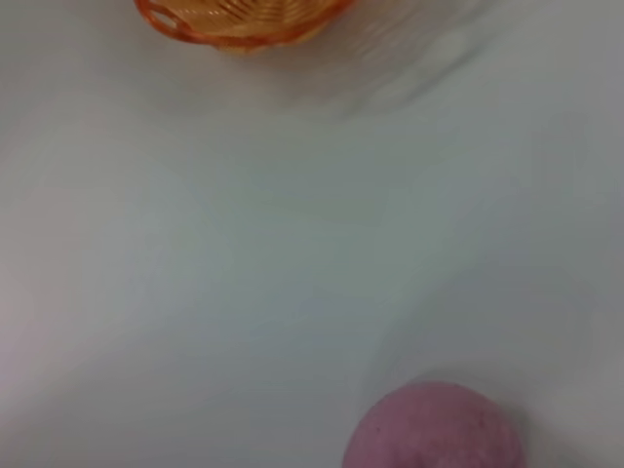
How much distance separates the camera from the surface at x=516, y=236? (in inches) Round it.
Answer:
approximately 11 inches
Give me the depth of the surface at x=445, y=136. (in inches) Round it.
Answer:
approximately 12 inches
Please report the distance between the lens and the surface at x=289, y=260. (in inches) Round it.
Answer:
approximately 12 inches
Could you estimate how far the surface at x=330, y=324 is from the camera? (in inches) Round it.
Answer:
approximately 11 inches
